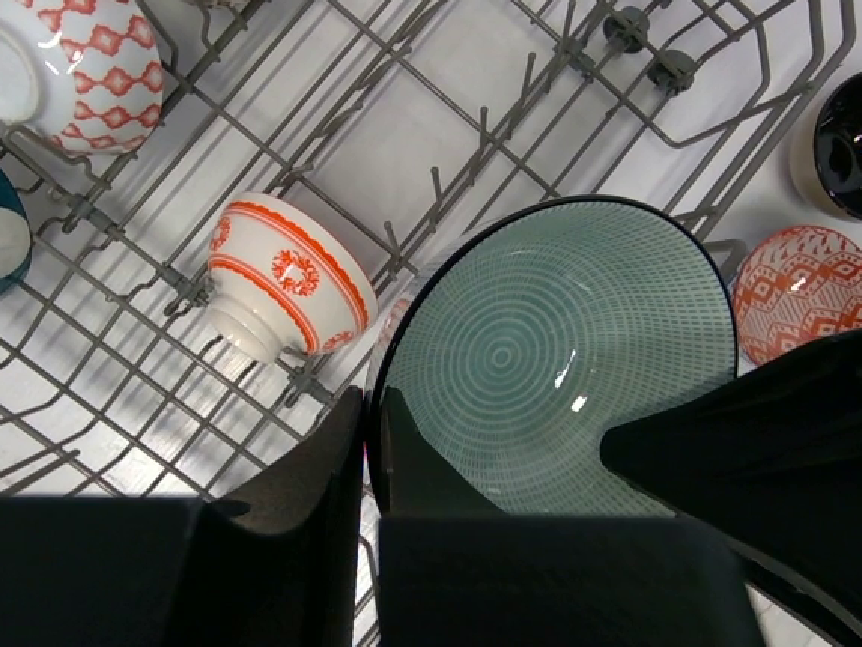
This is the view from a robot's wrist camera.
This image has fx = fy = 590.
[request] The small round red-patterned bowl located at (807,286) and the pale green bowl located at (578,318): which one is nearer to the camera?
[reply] pale green bowl
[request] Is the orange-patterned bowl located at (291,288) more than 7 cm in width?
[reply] Yes
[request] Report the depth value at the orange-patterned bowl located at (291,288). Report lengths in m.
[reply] 0.313
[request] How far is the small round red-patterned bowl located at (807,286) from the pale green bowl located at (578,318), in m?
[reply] 0.387
